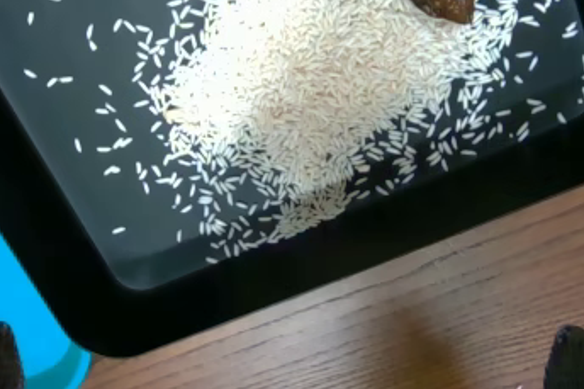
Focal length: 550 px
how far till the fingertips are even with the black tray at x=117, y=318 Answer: 13.6 cm
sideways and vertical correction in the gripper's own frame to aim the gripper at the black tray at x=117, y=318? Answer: left: 7.9 cm, down: 11.2 cm
